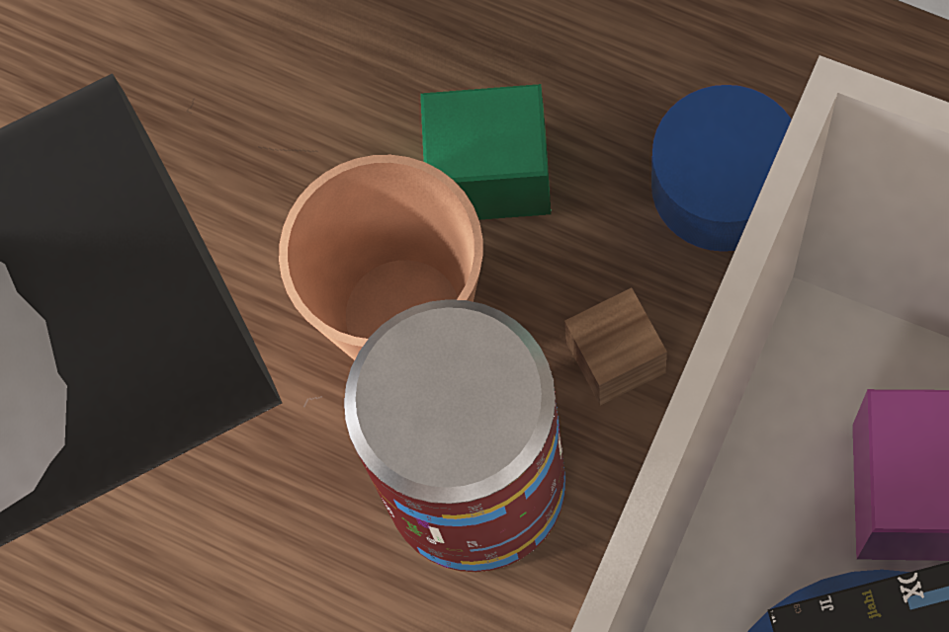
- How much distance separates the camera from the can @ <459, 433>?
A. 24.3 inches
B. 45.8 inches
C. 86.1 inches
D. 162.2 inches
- A
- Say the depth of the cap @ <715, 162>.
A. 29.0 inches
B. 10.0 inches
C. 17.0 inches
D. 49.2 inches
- A
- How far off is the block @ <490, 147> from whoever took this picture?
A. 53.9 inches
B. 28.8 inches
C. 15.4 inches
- B
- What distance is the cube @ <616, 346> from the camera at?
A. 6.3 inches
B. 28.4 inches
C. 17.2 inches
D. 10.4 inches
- B
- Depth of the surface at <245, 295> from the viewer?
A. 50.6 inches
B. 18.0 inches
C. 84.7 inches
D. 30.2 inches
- D
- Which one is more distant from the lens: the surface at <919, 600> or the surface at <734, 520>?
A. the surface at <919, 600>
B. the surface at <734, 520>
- B
